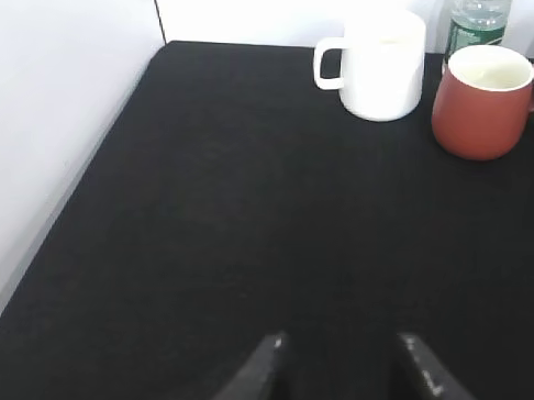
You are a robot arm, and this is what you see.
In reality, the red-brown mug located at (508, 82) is 0.083 metres wide.
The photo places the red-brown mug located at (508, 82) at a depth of 0.516 metres.
